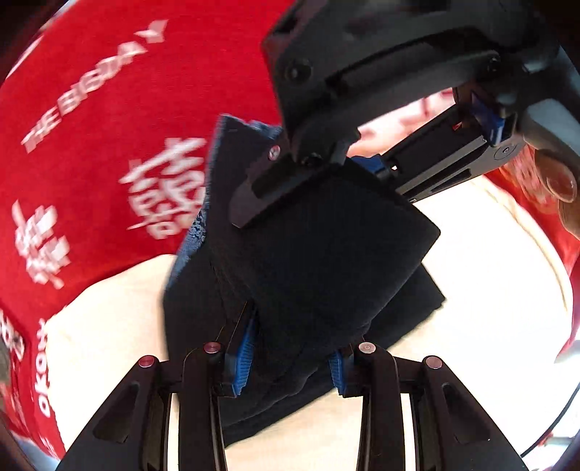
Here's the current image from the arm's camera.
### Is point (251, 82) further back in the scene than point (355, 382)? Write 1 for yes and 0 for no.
1

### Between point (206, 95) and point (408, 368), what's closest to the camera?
point (408, 368)

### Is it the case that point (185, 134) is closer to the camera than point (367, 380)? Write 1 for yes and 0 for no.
0

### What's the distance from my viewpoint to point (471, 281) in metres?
0.221m

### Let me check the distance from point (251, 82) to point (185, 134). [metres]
0.108m

